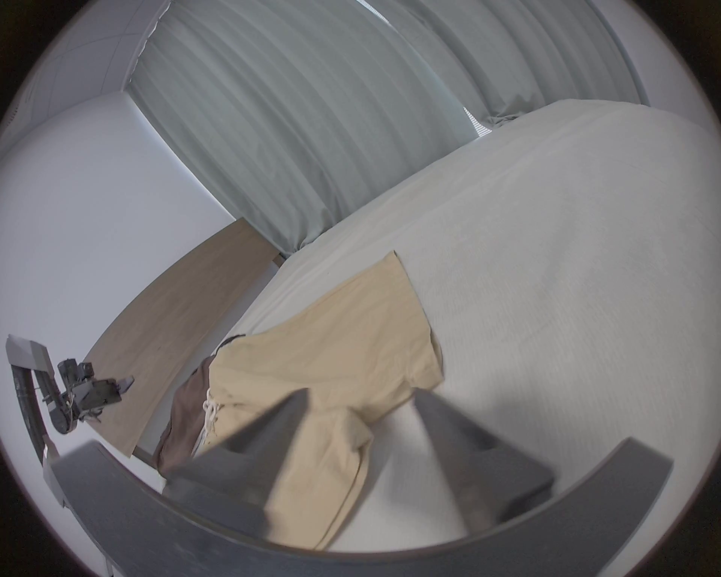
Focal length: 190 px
Q1. Would you say the spot at 521,348 sits under 0.2 metres away from the camera?
A) No B) Yes
A1. B

Q2. From the camera's point of view, is the spot at 216,277 or the spot at 302,127 farther away?
A) the spot at 302,127 B) the spot at 216,277
A2. B

Q3. Estimate the real-world distance between the spot at 521,348 and the spot at 216,277.
A) 1.275 metres B) 0.689 metres
A3. A

Q4. From where this photo was taken, how far away is the spot at 392,114?
A) 0.332 metres B) 0.729 metres C) 0.492 metres
A4. B

